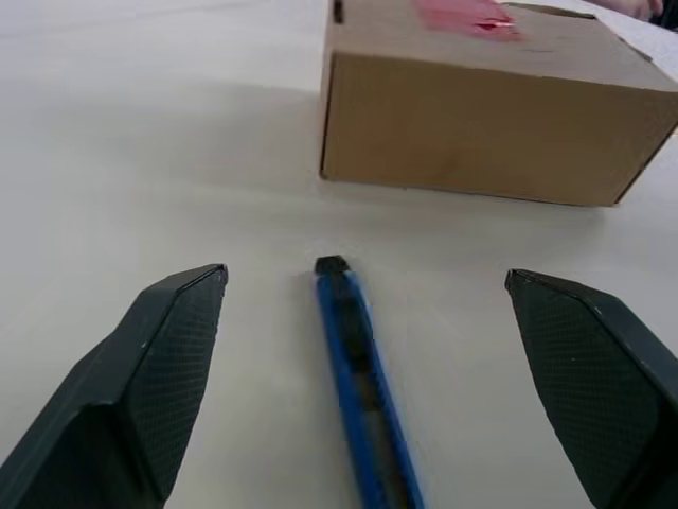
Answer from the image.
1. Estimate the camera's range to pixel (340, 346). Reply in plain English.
Estimated at 12.7cm.
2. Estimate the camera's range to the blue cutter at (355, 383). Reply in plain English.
Estimated at 12.0cm.
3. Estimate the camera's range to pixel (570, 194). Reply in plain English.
Estimated at 18.5cm.
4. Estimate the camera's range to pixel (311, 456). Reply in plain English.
Estimated at 10.7cm.
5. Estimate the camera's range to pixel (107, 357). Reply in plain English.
Estimated at 6.1cm.
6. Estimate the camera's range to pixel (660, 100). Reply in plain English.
Estimated at 15.6cm.
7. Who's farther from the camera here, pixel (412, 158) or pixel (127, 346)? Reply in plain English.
That would be pixel (412, 158).
